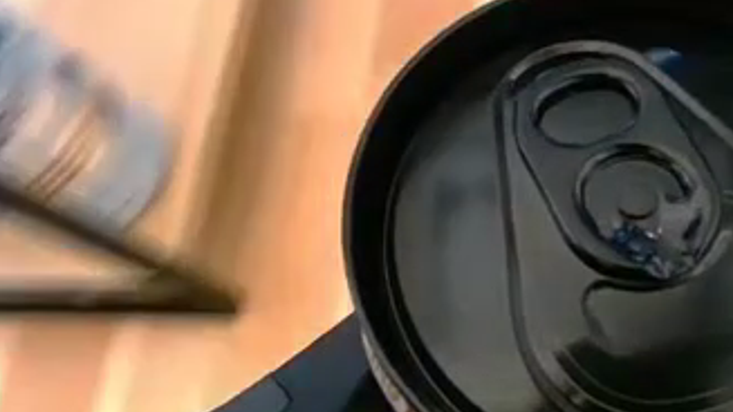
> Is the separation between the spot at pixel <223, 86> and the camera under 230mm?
No.
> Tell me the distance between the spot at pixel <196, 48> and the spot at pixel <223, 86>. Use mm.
Just about 23mm.
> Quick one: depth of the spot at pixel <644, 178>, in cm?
Close to 7.1cm.
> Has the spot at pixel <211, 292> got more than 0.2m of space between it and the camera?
Yes.
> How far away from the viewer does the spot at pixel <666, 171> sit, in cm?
The camera is 7.1cm from the spot at pixel <666, 171>.
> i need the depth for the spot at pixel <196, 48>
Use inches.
I'd say 12.0in.
